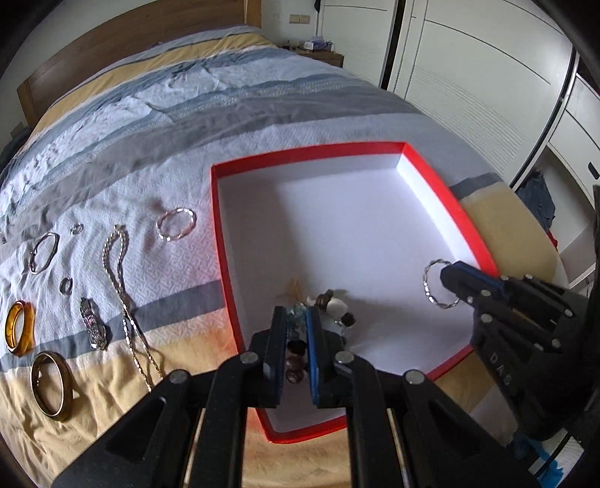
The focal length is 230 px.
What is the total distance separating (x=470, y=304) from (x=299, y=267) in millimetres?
128

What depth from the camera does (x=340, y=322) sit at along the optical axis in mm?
152

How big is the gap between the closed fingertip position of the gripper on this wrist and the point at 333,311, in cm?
3.5

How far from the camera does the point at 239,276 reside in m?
0.169

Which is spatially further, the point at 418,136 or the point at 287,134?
the point at 418,136

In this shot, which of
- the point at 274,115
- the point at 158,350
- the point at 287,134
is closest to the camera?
the point at 158,350

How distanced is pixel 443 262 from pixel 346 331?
116mm

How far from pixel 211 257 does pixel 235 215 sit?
0.044m

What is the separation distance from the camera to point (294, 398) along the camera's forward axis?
0.127 m

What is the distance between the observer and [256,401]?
2.39 inches

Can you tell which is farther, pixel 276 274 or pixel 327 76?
pixel 327 76

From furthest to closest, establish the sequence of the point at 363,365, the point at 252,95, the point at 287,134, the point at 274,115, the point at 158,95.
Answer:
the point at 158,95, the point at 252,95, the point at 274,115, the point at 287,134, the point at 363,365

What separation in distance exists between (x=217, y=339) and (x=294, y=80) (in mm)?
544

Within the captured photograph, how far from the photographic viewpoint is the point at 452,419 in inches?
1.64

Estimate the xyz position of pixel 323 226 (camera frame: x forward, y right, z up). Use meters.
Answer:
(0.195, 0.022, 0.022)

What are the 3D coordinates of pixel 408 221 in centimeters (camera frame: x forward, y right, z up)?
(20.4, 10.9, 3.0)

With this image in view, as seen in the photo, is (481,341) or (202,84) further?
(202,84)

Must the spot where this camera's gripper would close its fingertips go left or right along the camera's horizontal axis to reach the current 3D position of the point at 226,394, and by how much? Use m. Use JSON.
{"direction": "left", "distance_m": 0.020}

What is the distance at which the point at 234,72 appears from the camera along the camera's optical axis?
49.1 cm

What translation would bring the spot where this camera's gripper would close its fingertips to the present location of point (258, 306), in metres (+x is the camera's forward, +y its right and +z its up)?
(0.028, -0.027, -0.003)

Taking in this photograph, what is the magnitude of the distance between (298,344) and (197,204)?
0.160 meters

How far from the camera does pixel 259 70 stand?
497mm

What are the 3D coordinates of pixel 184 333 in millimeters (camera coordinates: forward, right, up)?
(143, -80, -57)

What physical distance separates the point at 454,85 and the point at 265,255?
46.34 inches

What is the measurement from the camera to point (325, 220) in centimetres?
19.9

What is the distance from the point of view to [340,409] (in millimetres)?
123

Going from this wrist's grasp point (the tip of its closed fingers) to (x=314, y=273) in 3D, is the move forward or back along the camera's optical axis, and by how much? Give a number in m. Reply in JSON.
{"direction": "forward", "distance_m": 0.043}
